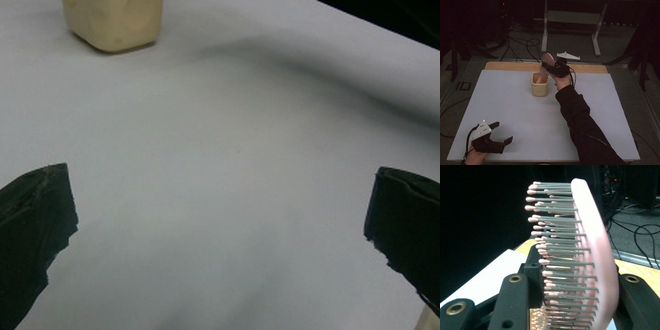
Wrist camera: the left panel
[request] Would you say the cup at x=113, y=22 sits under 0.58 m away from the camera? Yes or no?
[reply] Yes
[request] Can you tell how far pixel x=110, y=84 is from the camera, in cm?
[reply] 25.8 cm
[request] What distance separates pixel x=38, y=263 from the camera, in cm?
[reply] 6.7 cm
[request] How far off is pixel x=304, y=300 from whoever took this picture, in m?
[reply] 0.163 m
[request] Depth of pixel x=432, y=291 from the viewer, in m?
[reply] 0.073 m
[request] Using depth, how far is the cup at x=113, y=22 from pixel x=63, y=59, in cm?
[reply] 5.9 cm
